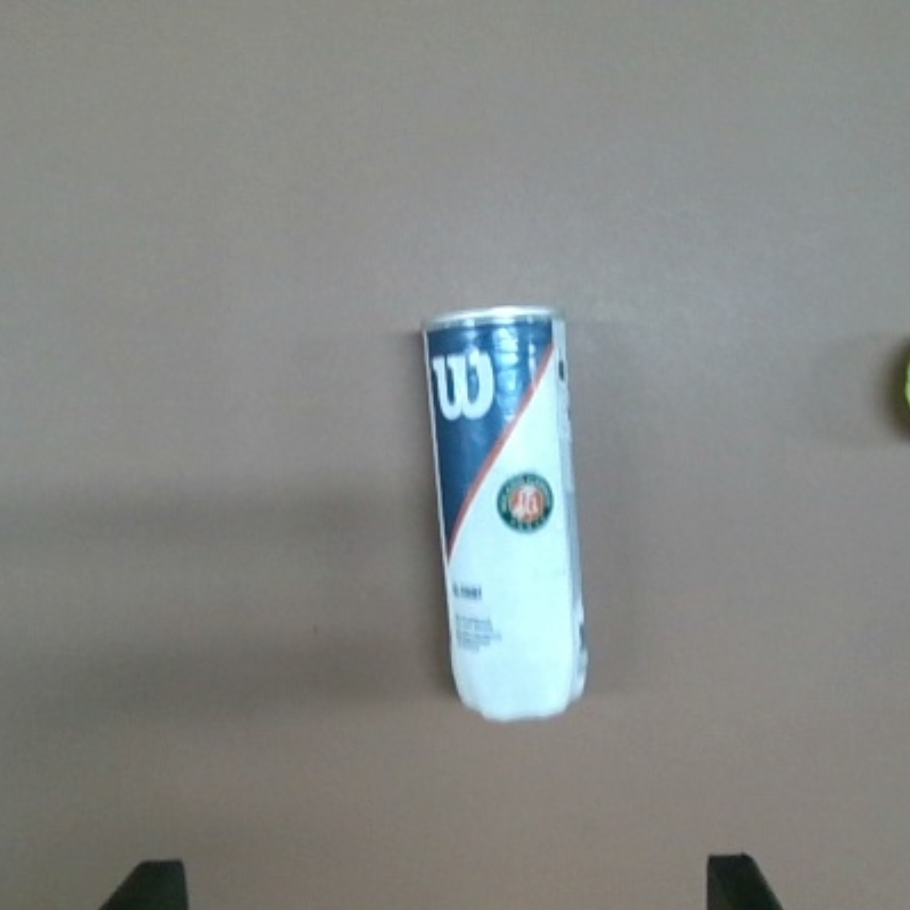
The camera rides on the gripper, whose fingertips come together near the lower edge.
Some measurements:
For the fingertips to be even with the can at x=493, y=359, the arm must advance 28.1 centimeters.
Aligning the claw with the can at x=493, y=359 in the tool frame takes 0.7 centimeters right and 12.1 centimeters up.
